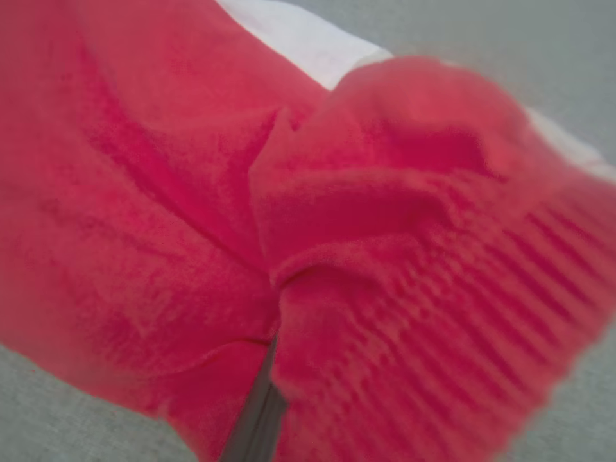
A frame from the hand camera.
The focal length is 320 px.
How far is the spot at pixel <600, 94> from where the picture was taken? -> ~13.8 centimeters
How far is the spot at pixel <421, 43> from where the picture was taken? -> ~14.3 centimeters
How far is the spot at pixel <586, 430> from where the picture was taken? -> ~9.9 centimeters
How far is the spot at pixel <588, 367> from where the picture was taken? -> ~10.5 centimeters
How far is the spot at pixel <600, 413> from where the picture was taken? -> ~10.0 centimeters
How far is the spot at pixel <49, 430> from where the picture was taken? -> ~10.0 centimeters
